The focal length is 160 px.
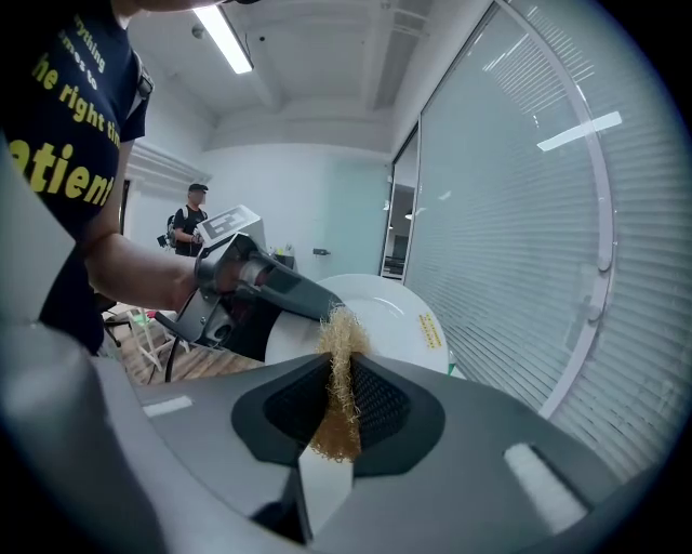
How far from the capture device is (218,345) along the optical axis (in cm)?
13.0

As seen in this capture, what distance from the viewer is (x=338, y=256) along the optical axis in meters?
2.124

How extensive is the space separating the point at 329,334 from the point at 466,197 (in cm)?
82.4

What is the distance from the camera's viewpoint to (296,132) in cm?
188.5

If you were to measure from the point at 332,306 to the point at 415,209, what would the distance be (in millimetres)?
1234

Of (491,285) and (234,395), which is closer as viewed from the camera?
(234,395)

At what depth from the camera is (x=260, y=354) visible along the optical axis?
150mm

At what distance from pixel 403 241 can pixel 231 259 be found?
2.274m

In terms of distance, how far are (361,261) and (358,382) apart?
6.800 feet

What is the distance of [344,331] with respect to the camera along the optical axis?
0.105 m

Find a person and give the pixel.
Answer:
[191, 222]

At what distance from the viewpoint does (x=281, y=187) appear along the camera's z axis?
198.7cm

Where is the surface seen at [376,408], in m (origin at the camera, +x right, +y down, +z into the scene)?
(0.017, 0.070, 0.069)

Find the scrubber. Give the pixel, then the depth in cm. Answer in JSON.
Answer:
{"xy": [341, 373], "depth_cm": 9.3}

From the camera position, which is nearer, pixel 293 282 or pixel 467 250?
pixel 293 282

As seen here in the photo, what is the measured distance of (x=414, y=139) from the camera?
1.311 m

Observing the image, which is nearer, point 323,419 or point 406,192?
point 323,419

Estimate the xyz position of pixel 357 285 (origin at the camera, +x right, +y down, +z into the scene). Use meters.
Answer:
(0.013, 0.014, 0.169)

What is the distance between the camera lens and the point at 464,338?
53.5 cm
